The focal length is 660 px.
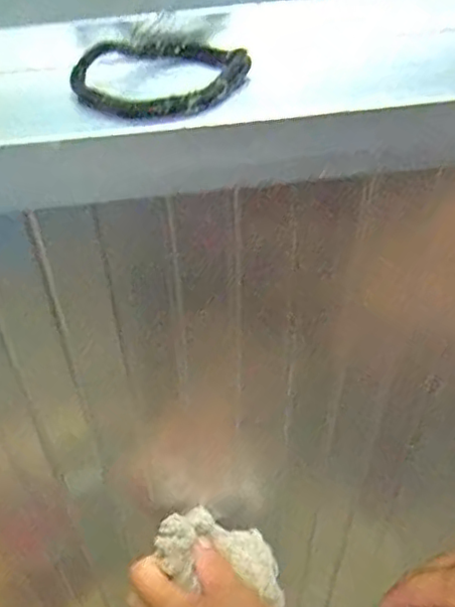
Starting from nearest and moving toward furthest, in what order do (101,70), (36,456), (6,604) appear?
(101,70) < (36,456) < (6,604)

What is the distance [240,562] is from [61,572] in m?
0.532

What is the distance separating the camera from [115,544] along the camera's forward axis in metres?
0.887

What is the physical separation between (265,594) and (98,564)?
54.2cm

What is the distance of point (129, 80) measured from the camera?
0.216 m

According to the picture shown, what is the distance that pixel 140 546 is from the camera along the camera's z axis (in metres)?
0.887

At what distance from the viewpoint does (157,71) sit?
219 millimetres

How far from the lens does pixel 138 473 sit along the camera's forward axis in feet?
2.714

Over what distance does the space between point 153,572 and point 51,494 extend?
0.418 meters

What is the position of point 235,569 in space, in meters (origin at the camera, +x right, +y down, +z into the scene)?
(0.005, 0.180, 0.442)

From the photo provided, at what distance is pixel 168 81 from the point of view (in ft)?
0.717

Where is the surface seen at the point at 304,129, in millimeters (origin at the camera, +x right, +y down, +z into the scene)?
(23, -53, 202)

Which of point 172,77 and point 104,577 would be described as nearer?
point 172,77

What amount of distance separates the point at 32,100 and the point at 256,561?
347 mm

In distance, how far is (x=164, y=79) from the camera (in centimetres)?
21.9

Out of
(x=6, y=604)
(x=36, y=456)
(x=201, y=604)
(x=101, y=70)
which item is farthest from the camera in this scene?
(x=6, y=604)

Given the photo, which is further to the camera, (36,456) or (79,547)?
(79,547)

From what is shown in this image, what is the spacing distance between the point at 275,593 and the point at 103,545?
0.505 meters

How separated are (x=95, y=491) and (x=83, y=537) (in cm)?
9.0

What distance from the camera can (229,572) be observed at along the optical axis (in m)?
0.427

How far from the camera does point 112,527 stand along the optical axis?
87.2 cm

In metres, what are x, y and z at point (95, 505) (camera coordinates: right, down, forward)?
(-0.173, 0.264, 0.842)

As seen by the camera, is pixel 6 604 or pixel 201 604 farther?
pixel 6 604
